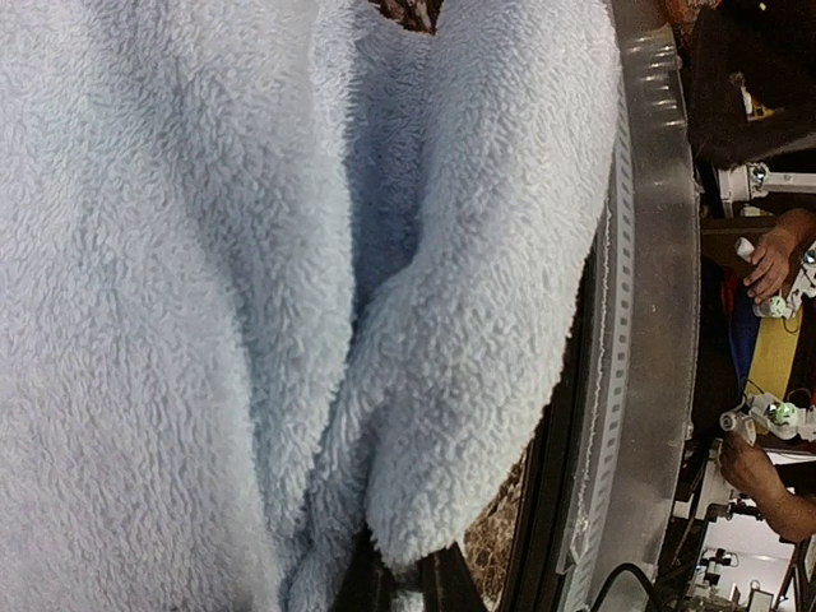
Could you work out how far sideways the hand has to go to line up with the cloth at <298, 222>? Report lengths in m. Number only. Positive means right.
-0.017

